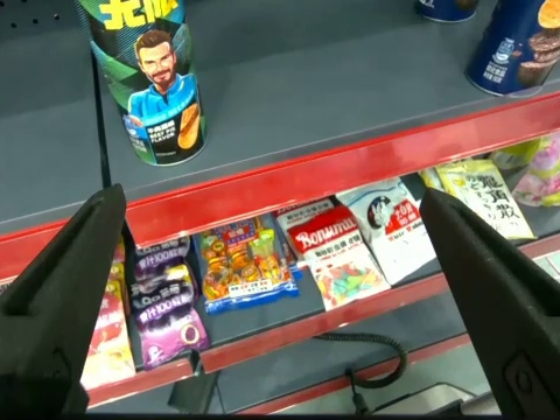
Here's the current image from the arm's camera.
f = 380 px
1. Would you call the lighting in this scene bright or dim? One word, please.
Bright
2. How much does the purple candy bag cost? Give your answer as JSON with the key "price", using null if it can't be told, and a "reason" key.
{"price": null, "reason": "The photo doesn't show what the purple bag costs."}
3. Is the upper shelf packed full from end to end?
No, it's mostly empty.
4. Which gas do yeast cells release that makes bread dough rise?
Carbon dioxide
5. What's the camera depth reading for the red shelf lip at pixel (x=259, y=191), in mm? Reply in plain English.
The range from the camera to the red shelf lip at pixel (x=259, y=191) is 309 mm.
